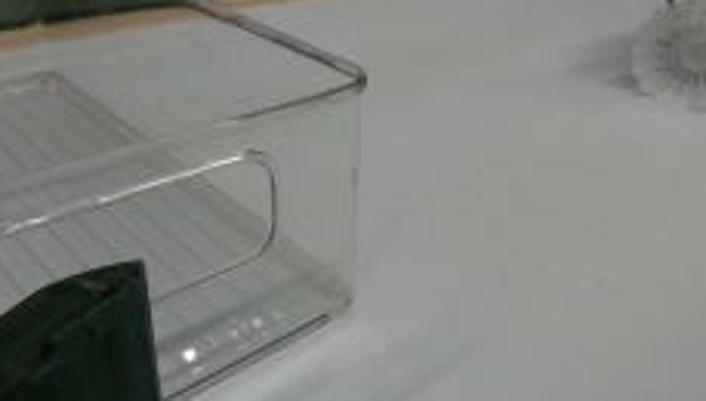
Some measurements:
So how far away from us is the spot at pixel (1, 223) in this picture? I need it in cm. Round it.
From where the picture was taken, the spot at pixel (1, 223) is about 13 cm away.
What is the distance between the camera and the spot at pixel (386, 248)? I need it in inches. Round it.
Measured from the camera, the spot at pixel (386, 248) is 10 in away.
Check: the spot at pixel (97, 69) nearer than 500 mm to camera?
yep
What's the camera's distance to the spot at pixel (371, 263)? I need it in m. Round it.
The spot at pixel (371, 263) is at a depth of 0.25 m.
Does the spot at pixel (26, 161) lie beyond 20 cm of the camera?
yep
